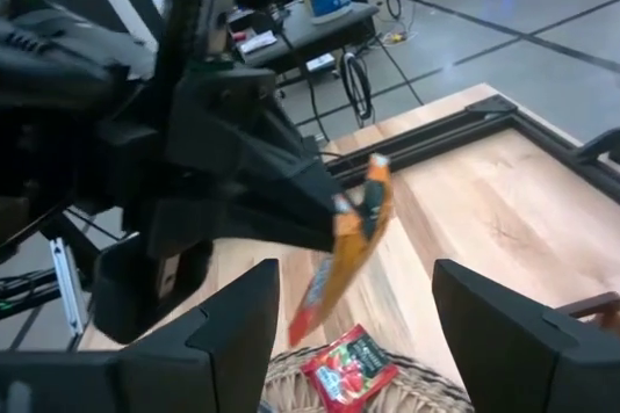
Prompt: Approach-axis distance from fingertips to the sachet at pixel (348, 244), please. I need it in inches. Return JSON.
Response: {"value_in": 0.6}

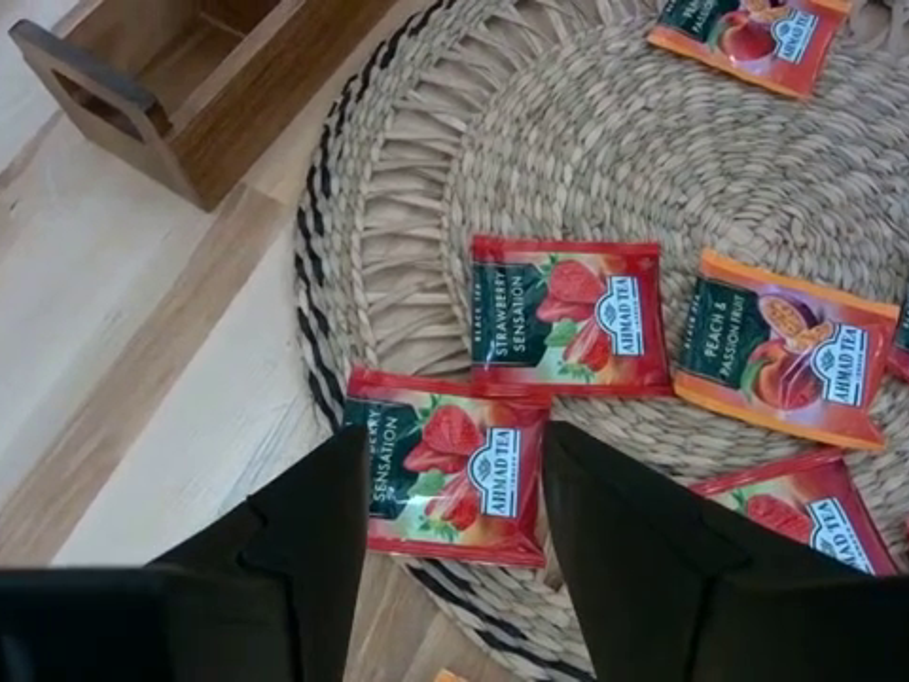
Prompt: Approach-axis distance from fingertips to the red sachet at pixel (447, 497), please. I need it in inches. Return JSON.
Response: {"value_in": 3.4}

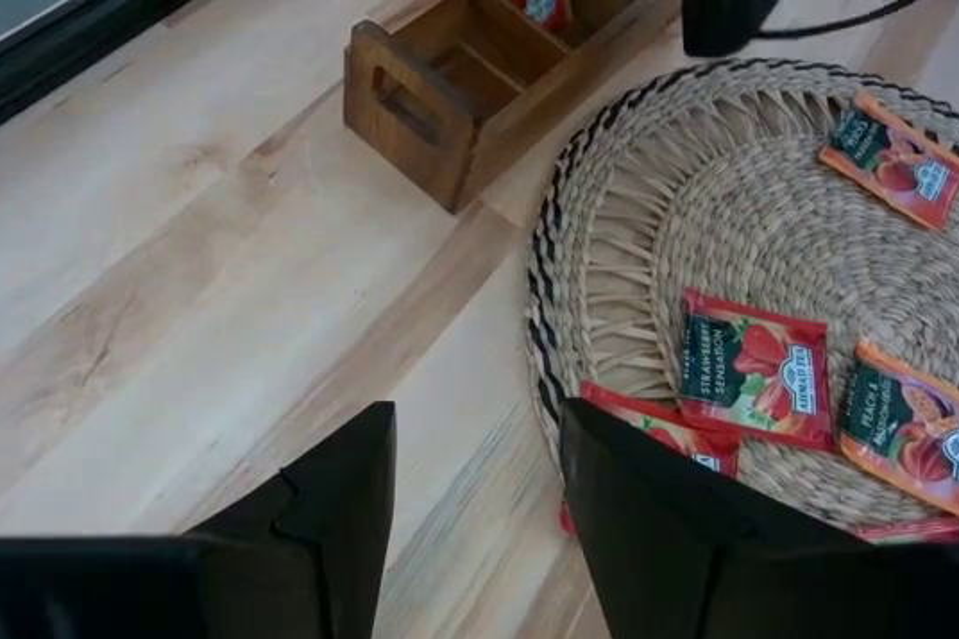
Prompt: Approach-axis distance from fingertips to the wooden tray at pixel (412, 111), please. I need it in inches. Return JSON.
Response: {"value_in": 7.0}

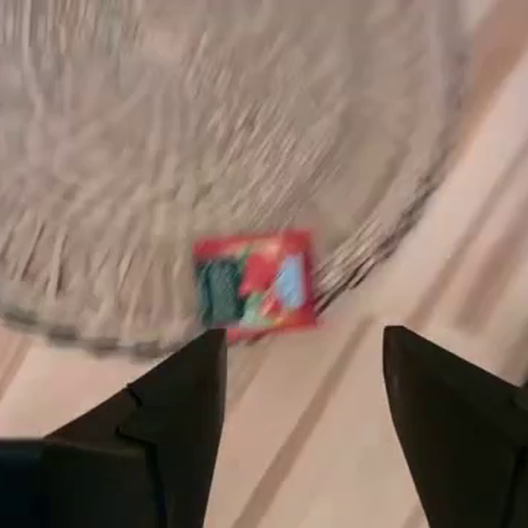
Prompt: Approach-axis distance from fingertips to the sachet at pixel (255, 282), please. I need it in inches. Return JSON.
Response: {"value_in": 7.4}

